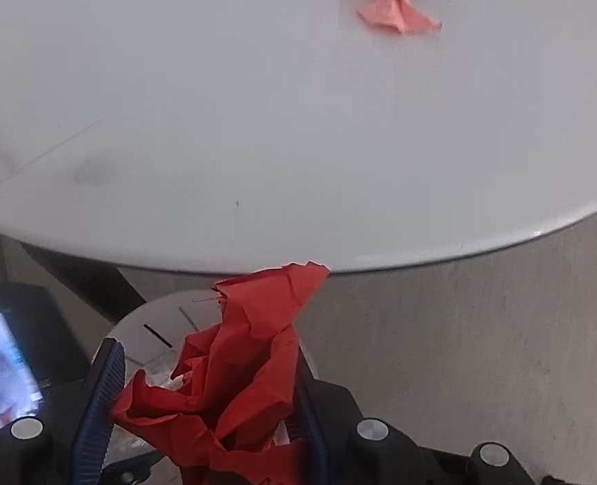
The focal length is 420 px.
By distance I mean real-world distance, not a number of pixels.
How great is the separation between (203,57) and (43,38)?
0.202 meters

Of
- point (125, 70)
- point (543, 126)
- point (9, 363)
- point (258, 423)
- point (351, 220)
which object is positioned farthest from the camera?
point (125, 70)

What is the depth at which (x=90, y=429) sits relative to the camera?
0.075 m

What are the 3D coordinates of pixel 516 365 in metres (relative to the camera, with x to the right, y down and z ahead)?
(0.539, 0.281, 0.891)

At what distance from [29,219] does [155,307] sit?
0.244 meters

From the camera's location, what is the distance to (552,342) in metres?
0.906

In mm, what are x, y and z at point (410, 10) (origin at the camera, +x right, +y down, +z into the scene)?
(91, -167, 272)

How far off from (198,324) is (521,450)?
0.816m

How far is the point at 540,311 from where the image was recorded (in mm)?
942

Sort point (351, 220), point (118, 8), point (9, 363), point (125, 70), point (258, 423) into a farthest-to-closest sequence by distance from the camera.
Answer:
point (118, 8), point (125, 70), point (351, 220), point (9, 363), point (258, 423)

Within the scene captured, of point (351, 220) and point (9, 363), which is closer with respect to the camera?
point (9, 363)

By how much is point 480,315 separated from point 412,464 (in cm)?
98.6

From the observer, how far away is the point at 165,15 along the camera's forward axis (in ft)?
1.059

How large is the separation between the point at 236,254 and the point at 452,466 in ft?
0.524

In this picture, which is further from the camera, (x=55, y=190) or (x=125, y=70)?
(x=125, y=70)

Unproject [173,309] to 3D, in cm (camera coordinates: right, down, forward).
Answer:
(-14.5, 7.9, 47.6)

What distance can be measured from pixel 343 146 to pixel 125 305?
42.8cm

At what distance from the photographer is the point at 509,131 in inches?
9.53

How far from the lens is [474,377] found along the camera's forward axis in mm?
889

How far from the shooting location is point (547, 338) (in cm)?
91.0

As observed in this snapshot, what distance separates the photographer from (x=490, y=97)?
255 millimetres

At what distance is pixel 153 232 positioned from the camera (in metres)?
0.226

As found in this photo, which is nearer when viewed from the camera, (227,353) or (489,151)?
(227,353)
